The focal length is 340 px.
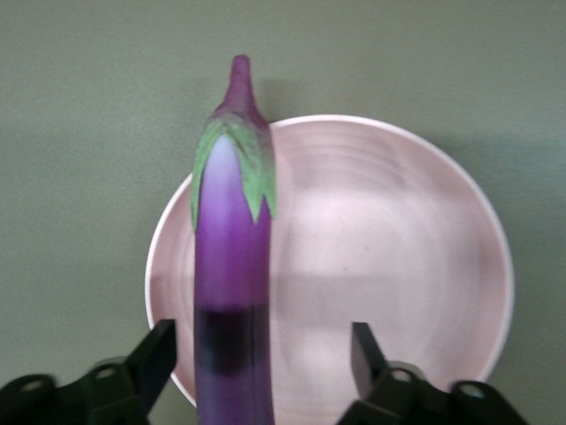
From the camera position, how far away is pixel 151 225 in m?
0.213

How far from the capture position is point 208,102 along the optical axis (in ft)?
0.651

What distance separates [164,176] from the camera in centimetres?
20.7

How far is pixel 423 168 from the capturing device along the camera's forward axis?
18.1 centimetres

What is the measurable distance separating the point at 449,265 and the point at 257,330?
0.400ft

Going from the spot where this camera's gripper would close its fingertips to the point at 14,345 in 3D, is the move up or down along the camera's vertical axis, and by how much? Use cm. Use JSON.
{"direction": "down", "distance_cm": 2.5}

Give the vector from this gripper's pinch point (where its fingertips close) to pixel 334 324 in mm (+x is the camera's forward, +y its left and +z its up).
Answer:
(45, -40, -4)

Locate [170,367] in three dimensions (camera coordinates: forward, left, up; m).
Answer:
(0.145, 0.049, -0.064)

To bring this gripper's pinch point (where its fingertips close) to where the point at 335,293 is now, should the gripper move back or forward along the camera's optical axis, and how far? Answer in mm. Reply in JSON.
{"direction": "forward", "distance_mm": 43}

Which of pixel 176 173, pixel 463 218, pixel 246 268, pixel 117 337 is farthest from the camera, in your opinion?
pixel 117 337

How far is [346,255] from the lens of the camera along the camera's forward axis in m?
0.203

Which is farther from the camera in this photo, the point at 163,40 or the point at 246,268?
the point at 163,40

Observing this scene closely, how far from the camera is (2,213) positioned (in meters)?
0.215

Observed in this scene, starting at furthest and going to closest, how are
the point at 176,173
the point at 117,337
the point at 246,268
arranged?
the point at 117,337, the point at 176,173, the point at 246,268

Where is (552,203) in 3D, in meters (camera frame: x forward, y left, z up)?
(0.201, -0.157, 0.008)

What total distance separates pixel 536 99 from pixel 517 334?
0.142 metres

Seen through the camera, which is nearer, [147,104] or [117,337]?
[147,104]

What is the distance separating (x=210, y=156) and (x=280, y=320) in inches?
4.68

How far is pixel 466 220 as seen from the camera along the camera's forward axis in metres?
0.185

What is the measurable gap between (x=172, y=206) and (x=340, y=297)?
0.111 meters

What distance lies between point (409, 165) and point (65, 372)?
26.1 cm

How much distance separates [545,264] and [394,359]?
0.108 meters

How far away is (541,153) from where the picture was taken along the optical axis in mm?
196

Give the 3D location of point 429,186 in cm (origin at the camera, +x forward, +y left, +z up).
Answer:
(18.7, -7.8, 1.6)

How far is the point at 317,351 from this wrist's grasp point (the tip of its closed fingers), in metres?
0.060

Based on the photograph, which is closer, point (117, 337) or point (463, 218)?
point (463, 218)

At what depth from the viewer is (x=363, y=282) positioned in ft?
0.673
